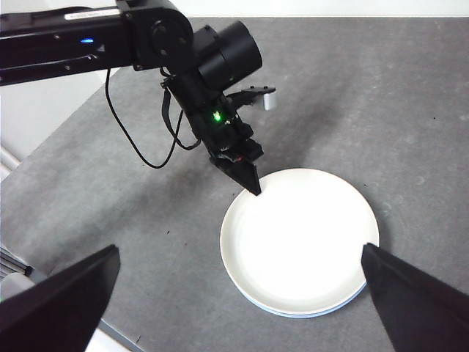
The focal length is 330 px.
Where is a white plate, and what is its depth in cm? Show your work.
Position in the image: (292, 240)
Opposite edges: (274, 313), (320, 171)
Apparent size = sqrt((320 - 274)^2 + (313 - 171)^2) = 149 px
True size ≈ 20.7 cm
Depth = focal length * true size / apparent size = 330 * 20.7 / 149 = 45.8 cm
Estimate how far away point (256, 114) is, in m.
0.649
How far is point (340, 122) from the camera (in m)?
0.574
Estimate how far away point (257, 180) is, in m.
0.489
